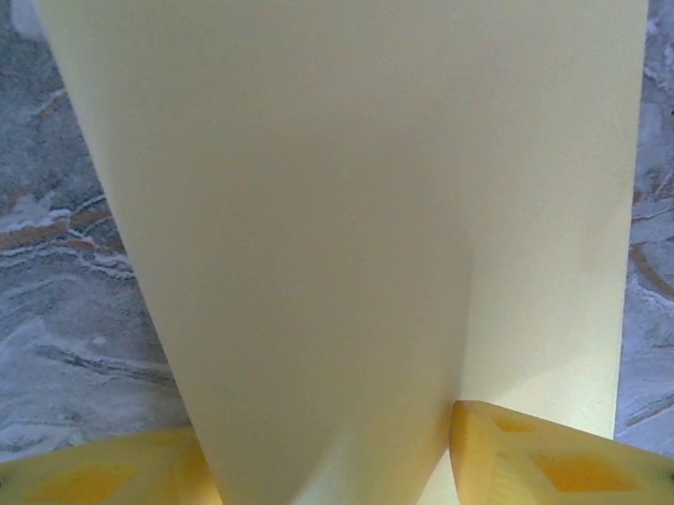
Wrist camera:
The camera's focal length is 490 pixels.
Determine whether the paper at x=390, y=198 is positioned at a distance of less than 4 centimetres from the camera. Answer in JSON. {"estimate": false}
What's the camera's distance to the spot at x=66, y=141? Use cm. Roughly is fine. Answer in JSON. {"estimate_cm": 6}
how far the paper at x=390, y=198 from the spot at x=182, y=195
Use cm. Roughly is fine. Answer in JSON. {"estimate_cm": 3}
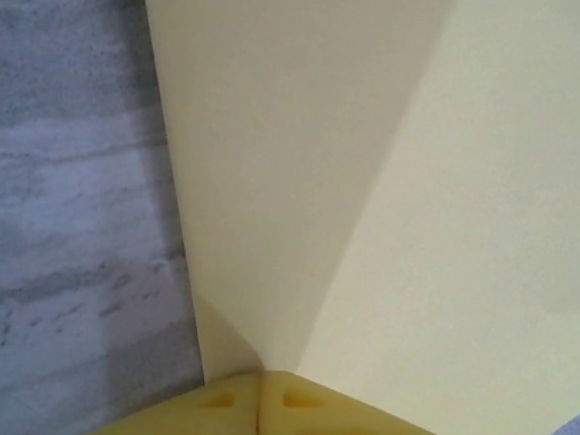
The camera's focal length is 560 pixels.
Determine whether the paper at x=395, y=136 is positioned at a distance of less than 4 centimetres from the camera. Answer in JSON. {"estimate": false}
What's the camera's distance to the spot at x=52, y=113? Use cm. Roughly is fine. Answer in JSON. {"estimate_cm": 6}
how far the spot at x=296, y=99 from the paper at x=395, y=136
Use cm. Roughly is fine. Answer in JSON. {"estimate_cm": 2}
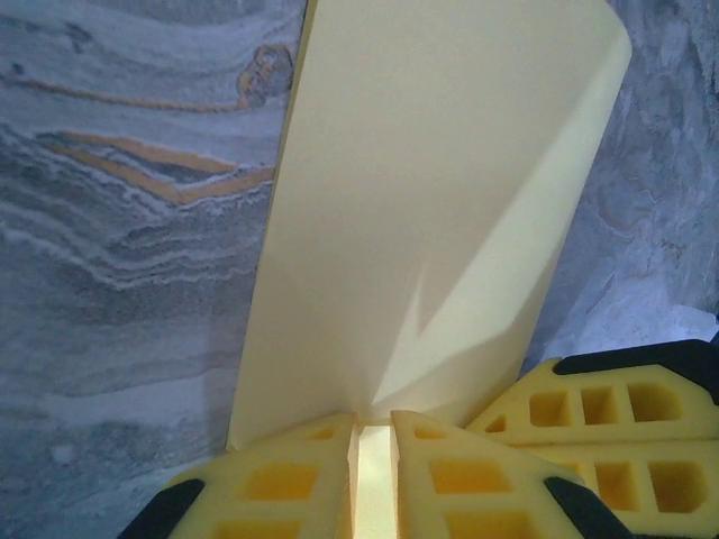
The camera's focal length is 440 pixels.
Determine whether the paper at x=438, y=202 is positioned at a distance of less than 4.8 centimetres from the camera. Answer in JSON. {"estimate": false}
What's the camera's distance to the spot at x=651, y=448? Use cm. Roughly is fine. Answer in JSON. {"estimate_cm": 10}
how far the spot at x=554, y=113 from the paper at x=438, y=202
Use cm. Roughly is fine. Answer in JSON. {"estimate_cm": 5}
